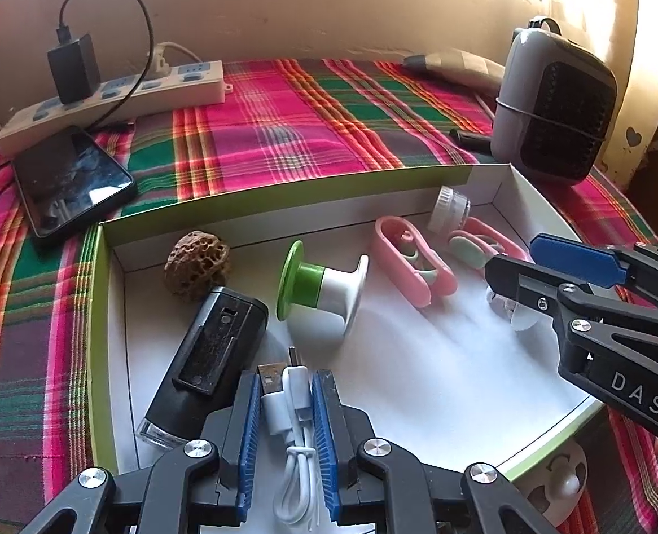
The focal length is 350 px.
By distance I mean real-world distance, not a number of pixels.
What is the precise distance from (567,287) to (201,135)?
9.86 inches

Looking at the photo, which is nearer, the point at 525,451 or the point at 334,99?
the point at 525,451

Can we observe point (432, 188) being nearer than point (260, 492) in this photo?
No

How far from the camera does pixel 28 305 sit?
0.13 meters

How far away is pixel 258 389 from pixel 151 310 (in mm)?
71

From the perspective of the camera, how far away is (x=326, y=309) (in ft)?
0.45

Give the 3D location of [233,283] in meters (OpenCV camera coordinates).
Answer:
(-0.044, 0.007, 0.157)

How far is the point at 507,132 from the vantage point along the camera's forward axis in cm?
24.0

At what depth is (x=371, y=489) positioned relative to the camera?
0.07 m

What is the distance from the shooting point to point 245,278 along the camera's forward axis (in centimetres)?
15.9

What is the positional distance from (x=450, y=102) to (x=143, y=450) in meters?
0.43

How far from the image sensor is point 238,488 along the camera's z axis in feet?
0.21

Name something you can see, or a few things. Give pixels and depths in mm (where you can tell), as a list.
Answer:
- white tray [455, 389]: 136 mm
- power strip [112, 97]: 253 mm
- black flashlight [206, 361]: 108 mm
- coiled white USB cable [294, 451]
- phone [71, 186]: 184 mm
- knobbly walnut [195, 265]: 131 mm

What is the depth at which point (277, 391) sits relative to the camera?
116 millimetres

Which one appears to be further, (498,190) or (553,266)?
(498,190)

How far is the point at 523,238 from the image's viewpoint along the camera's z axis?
20.5cm

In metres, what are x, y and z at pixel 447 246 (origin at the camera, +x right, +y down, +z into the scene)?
(0.068, -0.012, 0.190)

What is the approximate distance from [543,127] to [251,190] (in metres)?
0.23
